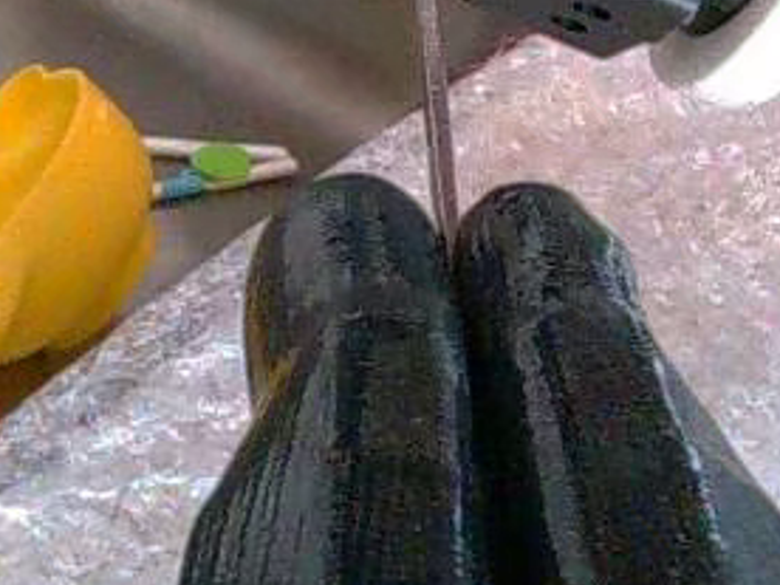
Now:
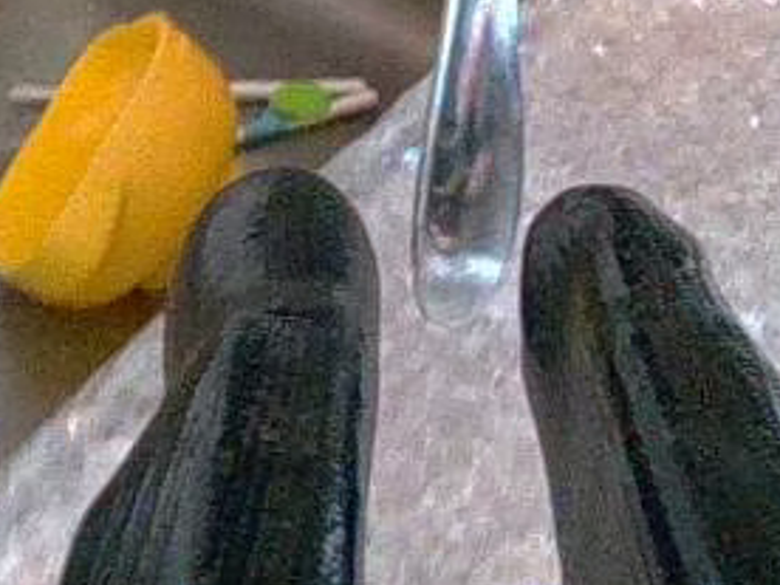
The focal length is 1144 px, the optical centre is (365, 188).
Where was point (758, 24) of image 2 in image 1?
[668, 133]
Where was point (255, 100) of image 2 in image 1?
[177, 157]
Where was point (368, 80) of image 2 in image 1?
[291, 148]
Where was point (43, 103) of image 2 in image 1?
out of view
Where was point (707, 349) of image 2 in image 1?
on the gripper
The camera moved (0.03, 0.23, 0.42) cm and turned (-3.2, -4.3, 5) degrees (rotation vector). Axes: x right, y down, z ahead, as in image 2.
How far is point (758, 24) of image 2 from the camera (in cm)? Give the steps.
Same point in image 1: (668, 133)
Lens distortion: small
Without the rotation = (668, 133) rotated by (3.2, 4.3, -5) degrees = (755, 36)
Parallax in y = 36 - 24 = 12 px
Pixels from centre = 36 - 188 = -152 px
Depth = (focal length * move down - pixels from centre * move ahead) / parallax = (1144 * 0.23 - (-152) * 0.42) / 12 = (263.12 - (-63.84)) / 12 = 326.96 / 12 = 27.2 cm
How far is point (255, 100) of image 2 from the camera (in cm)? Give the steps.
Same point in image 1: (177, 157)
Lens distortion: small
Without the rotation = (177, 157) rotated by (3.2, 4.3, -5) degrees = (259, 106)
Parallax in y = 106 - 100 = 6 px, too small to triangulate
Estimated depth ~ 49.2 cm
